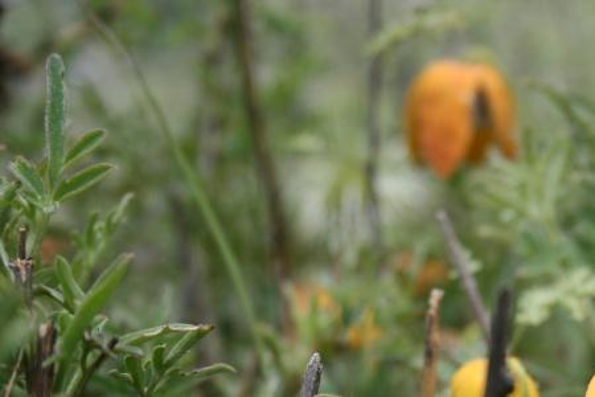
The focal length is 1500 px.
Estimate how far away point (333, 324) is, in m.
0.515
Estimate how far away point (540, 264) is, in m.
0.475
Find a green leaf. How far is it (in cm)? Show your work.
Position in the image: (54, 118)
Endpoints: (50, 188), (54, 54)
Span in pixels = sqrt((54 - 50)**2 + (188 - 54)**2) = 134 px
Actual span ~ 3.1 cm
Distance = focal length * actual span / span in pixels = 1500 * 3.1 / 134 = 34.7 cm
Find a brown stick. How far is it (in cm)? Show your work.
Position in the image: (464, 273)
Endpoints: (439, 211), (488, 342)
Span in pixels = sqrt((488 - 439)**2 + (342 - 211)**2) = 140 px
Actual span ~ 4.0 cm
Distance = focal length * actual span / span in pixels = 1500 * 4.0 / 140 = 42.9 cm
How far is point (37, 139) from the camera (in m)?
0.614
